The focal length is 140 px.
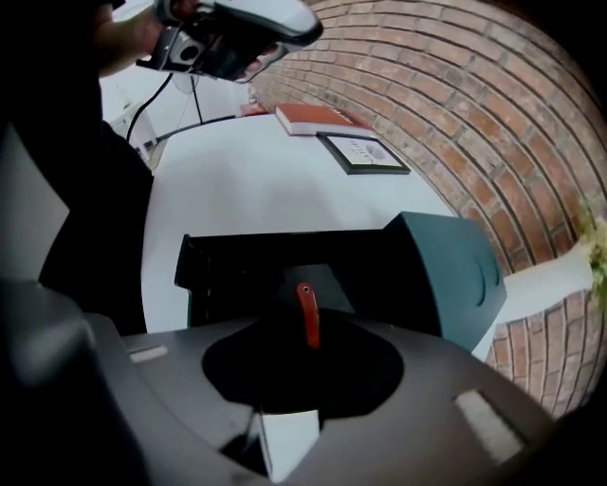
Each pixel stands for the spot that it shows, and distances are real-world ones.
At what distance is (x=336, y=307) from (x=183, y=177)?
1.021 feet

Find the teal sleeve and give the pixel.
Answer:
[453, 271]

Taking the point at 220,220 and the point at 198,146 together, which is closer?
the point at 220,220

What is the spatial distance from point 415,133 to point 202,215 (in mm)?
525

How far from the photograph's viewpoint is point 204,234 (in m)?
0.15

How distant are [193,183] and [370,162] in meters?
0.34

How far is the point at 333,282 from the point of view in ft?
0.52

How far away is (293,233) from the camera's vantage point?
0.12 metres

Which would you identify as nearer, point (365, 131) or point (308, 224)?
point (308, 224)

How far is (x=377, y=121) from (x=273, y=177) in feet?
1.42

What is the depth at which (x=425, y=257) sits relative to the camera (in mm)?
104

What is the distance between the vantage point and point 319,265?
164mm

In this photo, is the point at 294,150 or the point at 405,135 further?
the point at 405,135

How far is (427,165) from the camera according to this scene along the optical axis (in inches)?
11.69

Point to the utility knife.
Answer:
(306, 317)

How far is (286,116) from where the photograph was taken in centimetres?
28.2

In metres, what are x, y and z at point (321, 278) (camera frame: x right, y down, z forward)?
(0.016, 0.044, 0.158)

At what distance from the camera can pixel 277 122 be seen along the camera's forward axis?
32.3 cm

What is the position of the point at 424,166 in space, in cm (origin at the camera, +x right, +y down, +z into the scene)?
(32.5, -20.2, 30.5)
